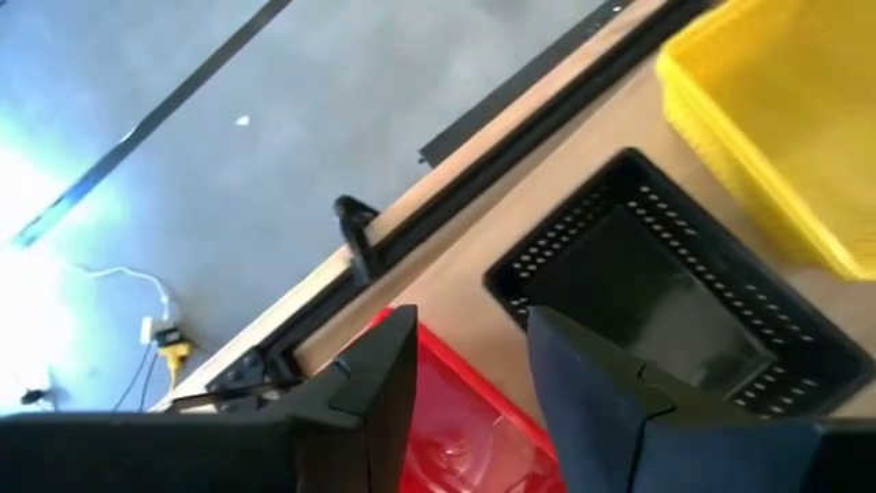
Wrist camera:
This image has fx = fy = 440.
I wonder which is closer to the gripper fingertips, the yellow basket near (768, 67) or the red basket near (479, 445).
Answer:
the red basket
how far till the fingertips are even with the black basket near (631, 260)
Answer:
18.8 cm
In image terms, is the black basket near (631, 260) left of the end effector?
Answer:
no
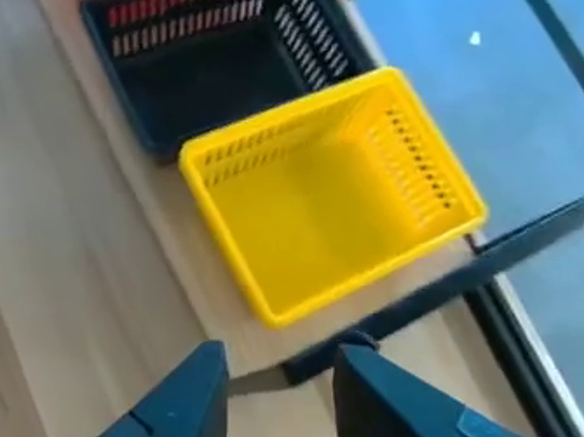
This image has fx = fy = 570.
I wonder which is closer to the gripper fingertips, the black basket near (229, 39) or the yellow basket near (333, 192).
Answer:
the yellow basket
